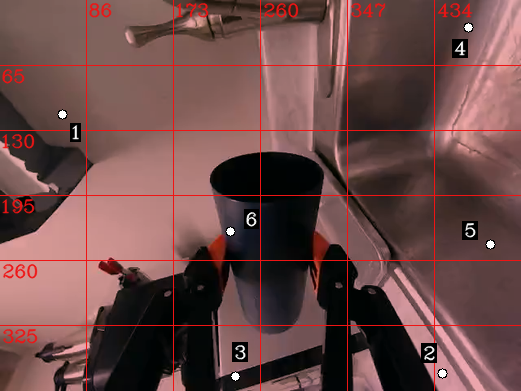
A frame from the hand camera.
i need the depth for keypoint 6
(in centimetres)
approx. 11.4 centimeters
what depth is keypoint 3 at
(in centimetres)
approx. 36.0 centimeters
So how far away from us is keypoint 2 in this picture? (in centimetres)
approx. 23.4 centimeters
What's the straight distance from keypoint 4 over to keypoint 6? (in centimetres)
approx. 42.4 centimeters
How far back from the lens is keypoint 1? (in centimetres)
approx. 37.2 centimeters
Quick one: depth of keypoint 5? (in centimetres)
approx. 24.4 centimeters
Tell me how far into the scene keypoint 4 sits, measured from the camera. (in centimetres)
approx. 25.3 centimeters
